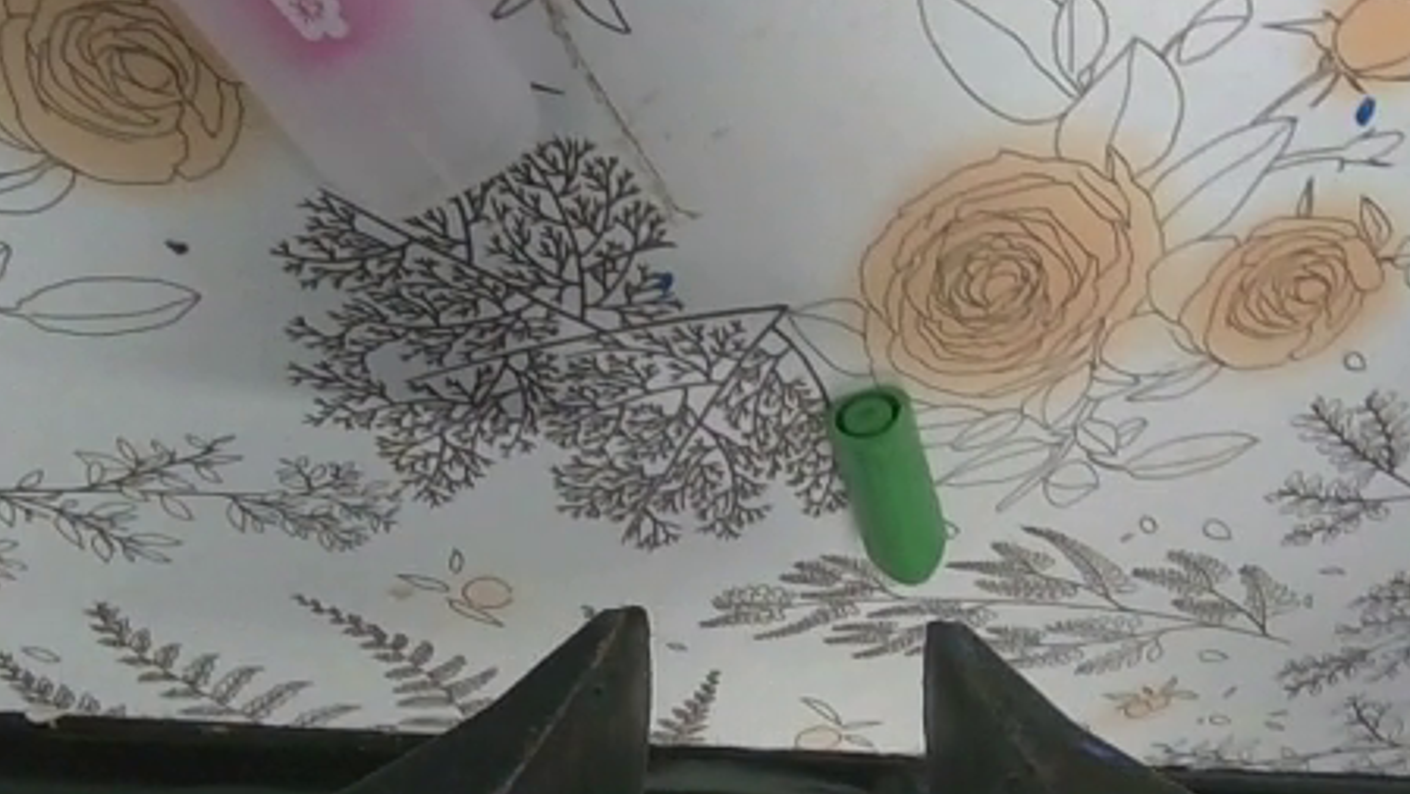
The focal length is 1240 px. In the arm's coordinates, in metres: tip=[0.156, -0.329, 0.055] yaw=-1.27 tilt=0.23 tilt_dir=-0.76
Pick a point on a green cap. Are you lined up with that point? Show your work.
Green cap: at (883, 466)
Going straight down, the gripper lands at: (731, 444)
Offset right in the image ≈ 0.021 m
Offset up in the image ≈ -0.001 m
Image right, in the arm's axes = (cos(yaw), sin(yaw)) = (cos(-1.27), sin(-1.27)) = (0.296, -0.955)
Image up, in the arm's axes = (-sin(yaw), cos(yaw)) = (0.955, 0.296)
Move = offset right × image right + offset up × image up = 0.021 × (0.296, -0.955) + (-0.001) × (0.955, 0.296) = (0.005, -0.020) m
Target = tip + move = (0.156, -0.329) + (0.005, -0.020) = (0.161, -0.349) m
Length of the move = √(0.005² + (-0.020)²) = 0.021 m
Lined up (within 0.02 m)? 0.021 ≥ 0.02, so no
